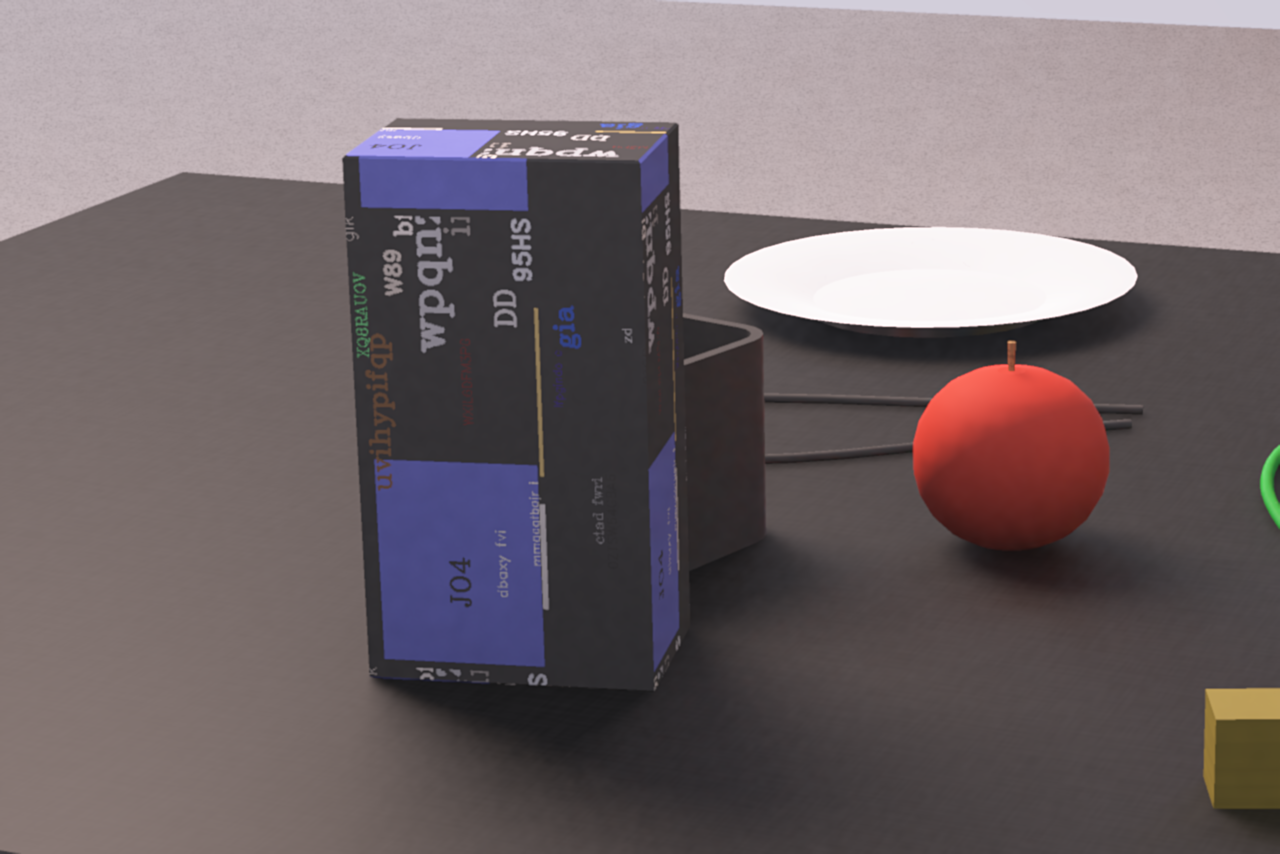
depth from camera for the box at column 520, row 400 100.4 centimetres
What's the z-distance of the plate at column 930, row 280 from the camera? 150.4 centimetres
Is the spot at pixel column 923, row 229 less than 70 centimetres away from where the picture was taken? no
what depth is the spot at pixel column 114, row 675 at 105.0 centimetres
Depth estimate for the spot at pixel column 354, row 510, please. 120.9 centimetres
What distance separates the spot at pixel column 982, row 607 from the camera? 109.0 centimetres
